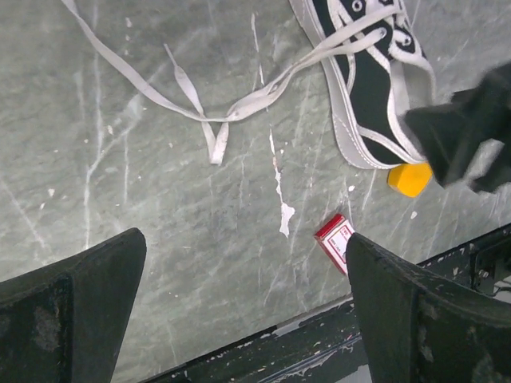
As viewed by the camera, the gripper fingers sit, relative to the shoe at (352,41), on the left.
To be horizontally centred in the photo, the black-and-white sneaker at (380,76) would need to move left.
